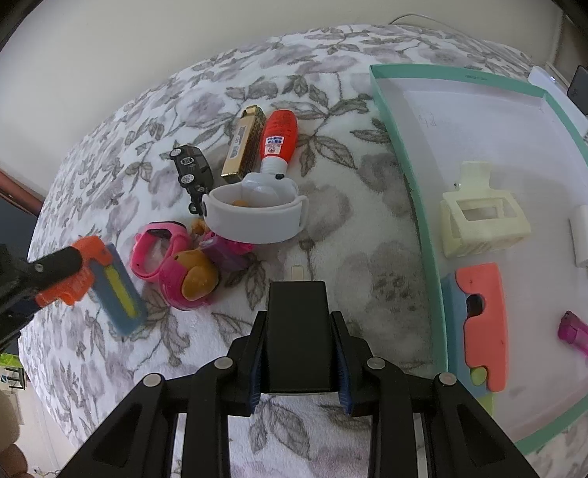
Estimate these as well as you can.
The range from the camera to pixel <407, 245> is 13.2cm.
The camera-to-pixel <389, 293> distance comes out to 12.5cm.
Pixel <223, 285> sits 15.5cm from the camera.
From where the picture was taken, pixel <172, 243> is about 15.9cm away.
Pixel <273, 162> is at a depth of 16.0cm.
